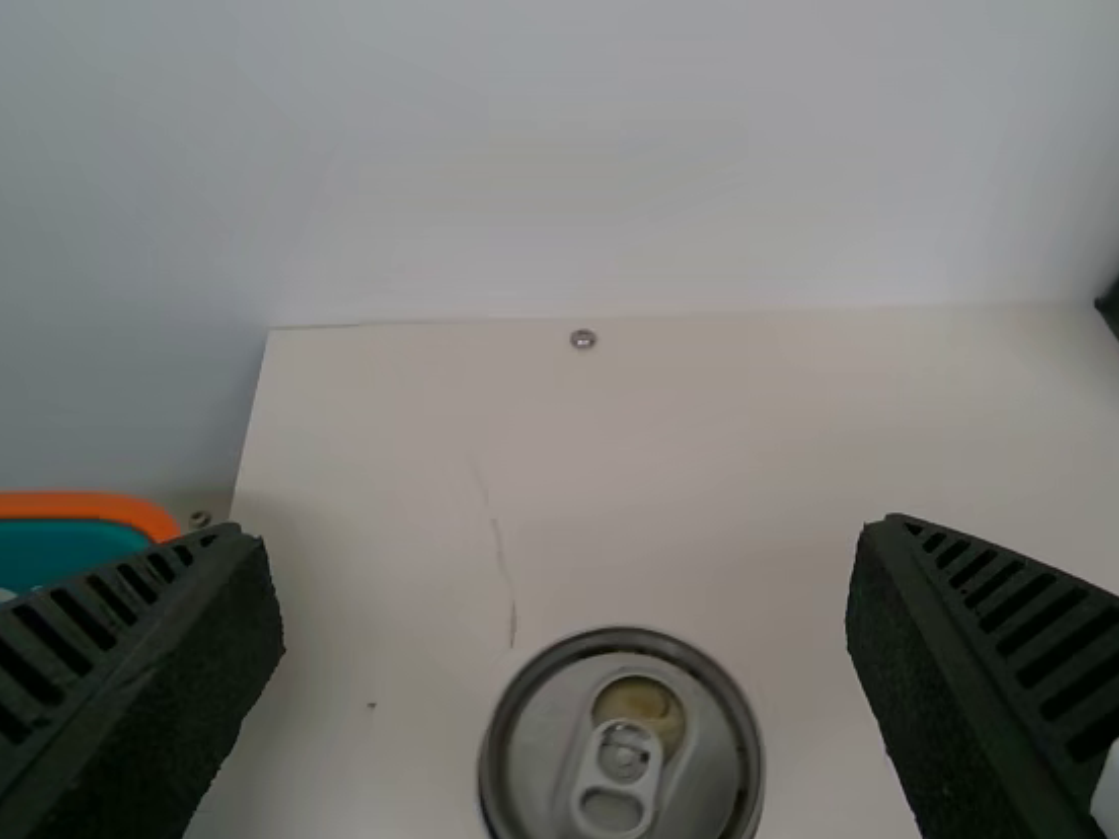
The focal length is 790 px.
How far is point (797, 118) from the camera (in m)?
0.362
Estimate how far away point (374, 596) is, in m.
0.335
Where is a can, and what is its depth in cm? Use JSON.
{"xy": [621, 758], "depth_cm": 15.8}
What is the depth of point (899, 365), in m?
0.433
